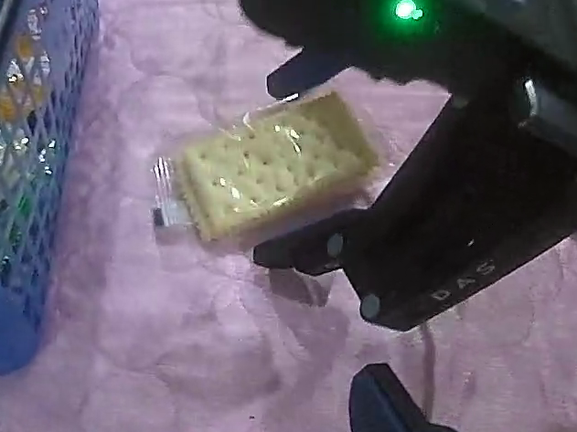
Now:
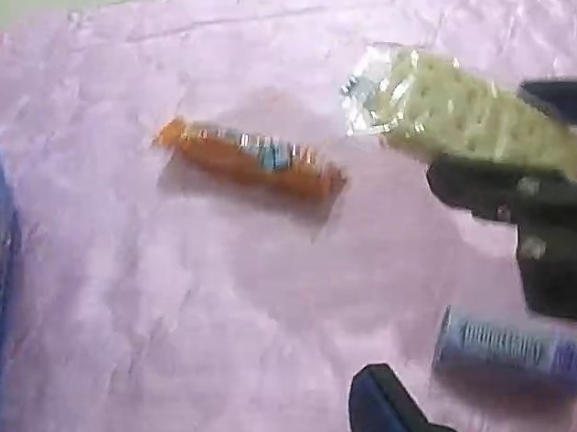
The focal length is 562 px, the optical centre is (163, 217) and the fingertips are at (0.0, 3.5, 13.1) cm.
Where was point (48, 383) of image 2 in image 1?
[122, 158]
